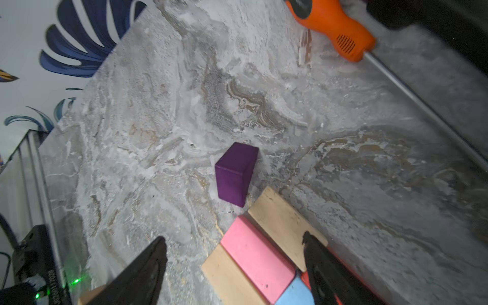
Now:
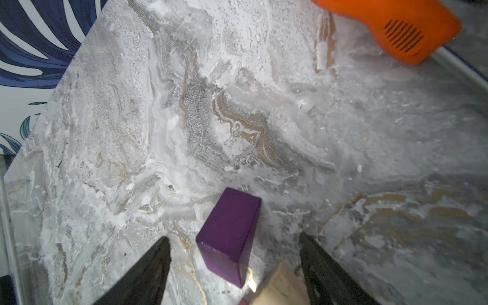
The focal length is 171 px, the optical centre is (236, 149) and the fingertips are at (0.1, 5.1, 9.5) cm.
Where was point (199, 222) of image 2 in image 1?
[213, 167]
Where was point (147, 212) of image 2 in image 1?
[173, 164]
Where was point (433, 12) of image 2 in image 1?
[359, 31]
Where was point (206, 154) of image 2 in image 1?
[220, 121]
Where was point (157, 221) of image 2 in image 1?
[180, 170]
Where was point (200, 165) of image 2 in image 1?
[215, 128]
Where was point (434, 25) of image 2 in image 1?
[360, 38]
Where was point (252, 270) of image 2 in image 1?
[250, 194]
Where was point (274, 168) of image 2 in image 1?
[268, 128]
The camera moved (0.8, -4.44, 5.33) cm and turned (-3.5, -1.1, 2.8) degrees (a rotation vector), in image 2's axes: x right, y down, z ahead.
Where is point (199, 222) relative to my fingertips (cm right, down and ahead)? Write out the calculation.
In image 1: (213, 167)
Lens distortion: small
With the camera's turn undone = (213, 167) rotated by (3.5, 1.1, -2.8) degrees = (217, 157)
Parallax in y = 157 - 222 = -65 px
Pixels from centre = 157 - 149 = 8 px
Depth = (focal length × move down - pixels from centre × move ahead) / parallax = (171 × (-4.44) - 8 × 5.33) / (-65) = (-759.24 - 42.64) / (-65) = -801.88 / (-65) = 12.3 cm
Right of the camera ≈ -2.7 cm
Down from the camera ≈ 4.9 cm
Offset = (right, down, depth) - fingertips = (-2.7, 4.9, 12.3) - (0.1, 5.1, 9.5) = (-2.8, -0.2, 2.8) cm
Would the fingertips close on that exact spot? no
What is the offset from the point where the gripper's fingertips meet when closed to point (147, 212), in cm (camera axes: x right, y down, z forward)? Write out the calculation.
In image 1: (173, 164)
Lens distortion: small
With the camera's turn undone = (173, 164) rotated by (3.5, 1.1, -2.8) degrees = (177, 156)
Parallax in y = 156 - 212 = -56 px
Pixels from centre = 156 - 149 = 7 px
Depth = (focal length × move down - pixels from centre × move ahead) / parallax = (171 × (-4.44) - 7 × 5.33) / (-56) = (-759.24 - 37.31) / (-56) = -796.55 / (-56) = 14.2 cm
Right of the camera ≈ -7.4 cm
Down from the camera ≈ 5.0 cm
Offset = (right, down, depth) - fingertips = (-7.4, 5.0, 14.2) - (0.1, 5.1, 9.5) = (-7.5, -0.1, 4.7) cm
Would the fingertips close on that exact spot? no
